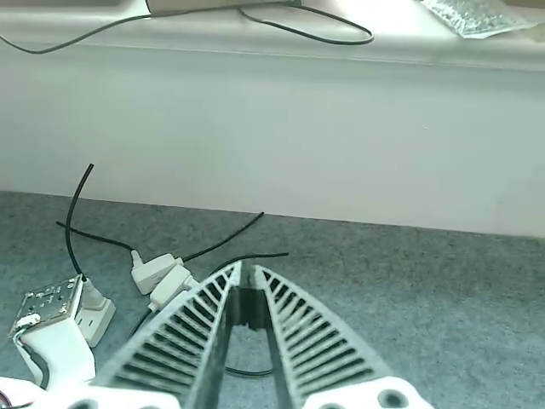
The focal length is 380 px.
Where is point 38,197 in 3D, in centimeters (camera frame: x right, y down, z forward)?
(-35.2, -1.1, 55.8)

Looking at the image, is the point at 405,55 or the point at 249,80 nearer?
the point at 405,55

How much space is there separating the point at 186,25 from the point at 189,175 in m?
0.210

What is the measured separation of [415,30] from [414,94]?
75 mm

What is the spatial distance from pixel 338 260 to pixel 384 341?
0.109 m

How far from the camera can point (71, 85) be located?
422 millimetres

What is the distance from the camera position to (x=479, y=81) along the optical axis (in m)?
0.360

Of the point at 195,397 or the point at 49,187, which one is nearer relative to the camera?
the point at 195,397

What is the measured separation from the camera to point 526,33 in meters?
0.305

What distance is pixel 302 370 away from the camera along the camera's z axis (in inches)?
3.34

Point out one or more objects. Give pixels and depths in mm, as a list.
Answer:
- white wall (341, 128): 417 mm

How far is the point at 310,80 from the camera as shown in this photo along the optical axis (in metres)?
0.382

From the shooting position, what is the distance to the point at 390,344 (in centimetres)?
40.4

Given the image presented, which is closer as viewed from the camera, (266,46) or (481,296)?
(266,46)

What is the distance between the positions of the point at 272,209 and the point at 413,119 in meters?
0.215

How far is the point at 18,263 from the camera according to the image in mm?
479

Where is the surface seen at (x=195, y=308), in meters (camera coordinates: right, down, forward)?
(-0.023, 0.027, 0.102)

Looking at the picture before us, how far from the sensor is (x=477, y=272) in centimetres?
46.3
